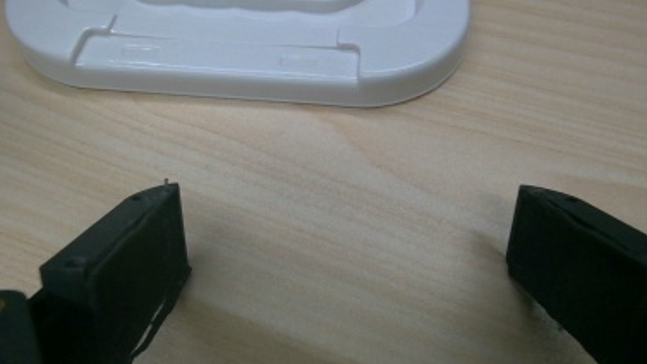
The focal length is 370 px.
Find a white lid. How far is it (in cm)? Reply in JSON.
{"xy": [323, 36], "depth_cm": 13.2}
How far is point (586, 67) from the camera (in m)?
0.132
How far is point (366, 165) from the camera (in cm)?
11.4
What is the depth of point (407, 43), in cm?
12.1
